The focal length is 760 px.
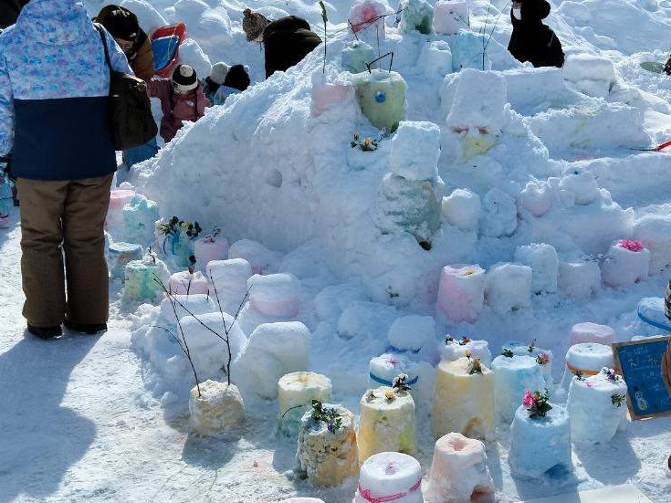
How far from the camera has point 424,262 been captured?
403cm

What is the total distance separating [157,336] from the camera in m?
3.76

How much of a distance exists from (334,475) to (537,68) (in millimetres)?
4479

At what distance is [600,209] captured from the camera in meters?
4.54

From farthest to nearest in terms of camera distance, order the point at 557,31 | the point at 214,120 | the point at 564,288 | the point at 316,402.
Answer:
the point at 557,31 → the point at 214,120 → the point at 564,288 → the point at 316,402

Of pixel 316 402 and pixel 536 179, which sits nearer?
pixel 316 402

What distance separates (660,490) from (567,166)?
8.46 ft

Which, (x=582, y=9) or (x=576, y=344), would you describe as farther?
(x=582, y=9)

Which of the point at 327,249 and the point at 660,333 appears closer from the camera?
the point at 660,333

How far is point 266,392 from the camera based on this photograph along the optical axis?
3487mm

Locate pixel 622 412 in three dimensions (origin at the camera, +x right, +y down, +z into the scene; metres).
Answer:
(1.22, 0.68, 3.10)

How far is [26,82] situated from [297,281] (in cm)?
157

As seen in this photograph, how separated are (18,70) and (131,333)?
1379 millimetres

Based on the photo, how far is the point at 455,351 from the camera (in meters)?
3.30

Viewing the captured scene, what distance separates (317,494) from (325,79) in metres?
2.83

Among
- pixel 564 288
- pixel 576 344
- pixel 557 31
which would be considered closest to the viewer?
pixel 576 344

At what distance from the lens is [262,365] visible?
3.47 metres

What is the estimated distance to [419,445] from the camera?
10.2 feet

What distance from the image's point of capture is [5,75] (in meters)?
3.74

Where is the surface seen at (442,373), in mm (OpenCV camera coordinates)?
(445, 509, 3105)

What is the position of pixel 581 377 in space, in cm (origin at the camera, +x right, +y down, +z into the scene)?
(106, 55, 317)

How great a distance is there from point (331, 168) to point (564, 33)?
988 cm

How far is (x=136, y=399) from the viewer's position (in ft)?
11.6
